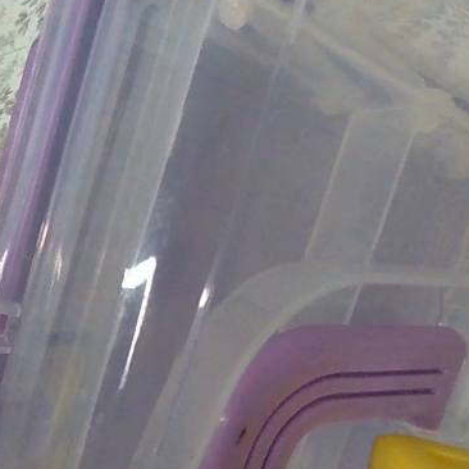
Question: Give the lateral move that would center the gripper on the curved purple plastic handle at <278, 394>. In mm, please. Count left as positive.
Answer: -21

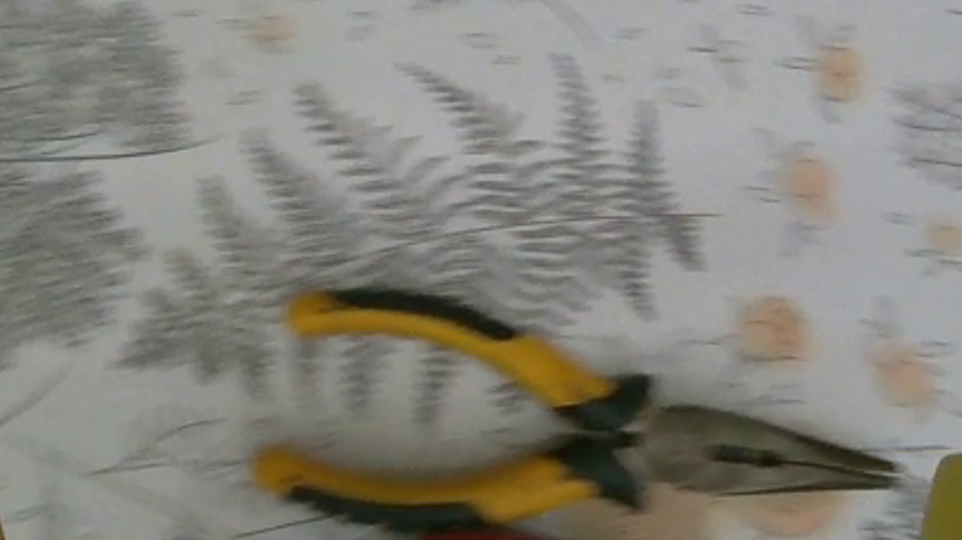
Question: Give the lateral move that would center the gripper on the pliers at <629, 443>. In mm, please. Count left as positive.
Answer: -44

